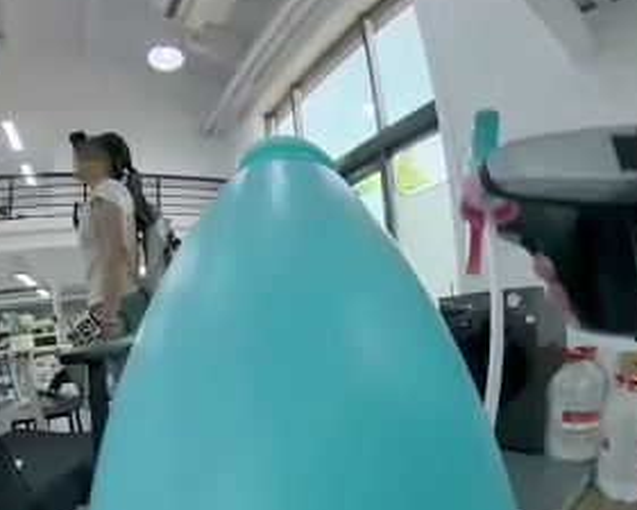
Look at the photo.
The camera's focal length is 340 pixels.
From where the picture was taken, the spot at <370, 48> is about 421 centimetres away.
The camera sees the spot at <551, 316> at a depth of 156 centimetres.
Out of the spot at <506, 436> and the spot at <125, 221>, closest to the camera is the spot at <125, 221>.
